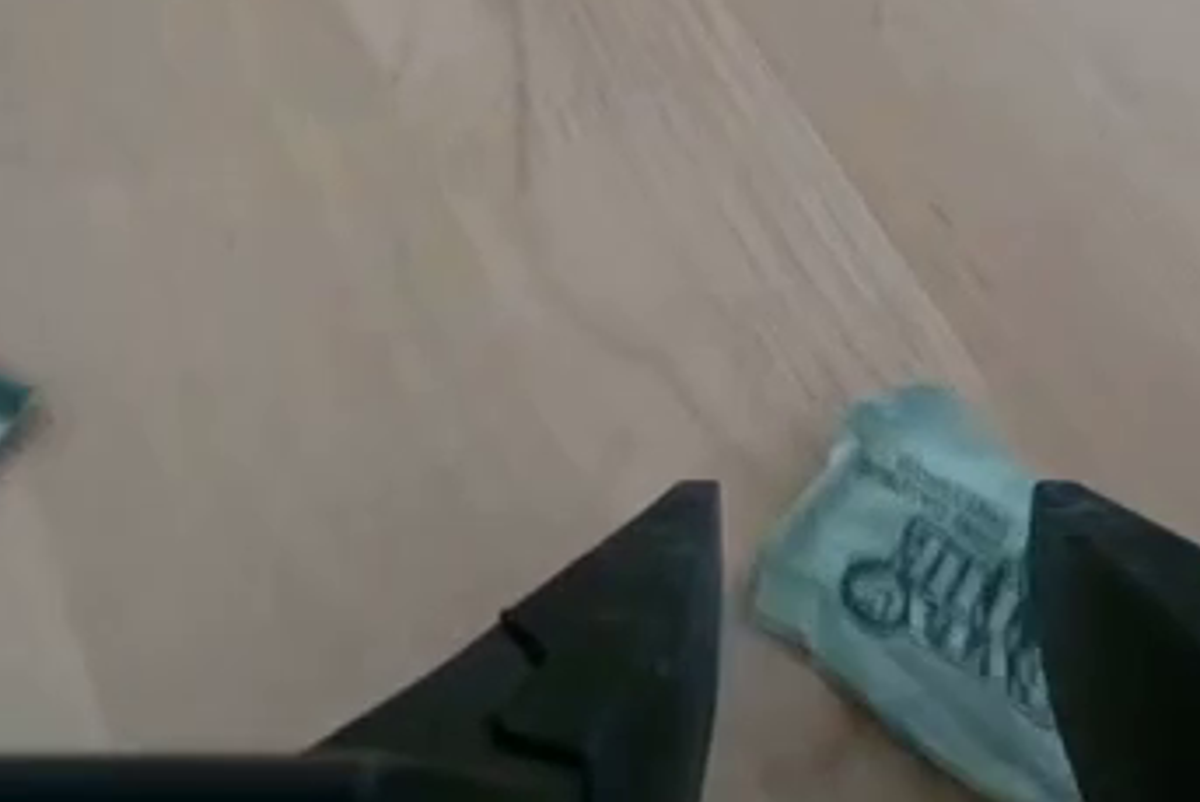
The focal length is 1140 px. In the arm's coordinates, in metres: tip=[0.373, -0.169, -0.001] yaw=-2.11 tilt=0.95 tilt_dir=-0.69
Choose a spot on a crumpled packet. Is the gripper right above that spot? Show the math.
Crumpled packet: at (932, 614)
Spot straight below the gripper: (850, 552)
Error right in the image: about 0.008 m
Error up in the image: about -0.006 m
Image right, in the arm's axes = (cos(yaw), sin(yaw)) = (cos(-2.11), sin(-2.11)) = (-0.513, -0.858)
Image up, in the arm's axes = (-sin(yaw), cos(yaw)) = (0.858, -0.513)
Move = error right * image right + error up * image up = 0.008 * (-0.513, -0.858) + (-0.006) * (0.858, -0.513) = (-0.009, -0.004) m
New position = tip + move = (0.373, -0.169) + (-0.009, -0.004) = (0.364, -0.173) m
Length of the move = sqrt((-0.009)^2 + (-0.004)^2) = 0.010 m
Lined up (within 0.02 m)? 0.010 < 0.02, so yes
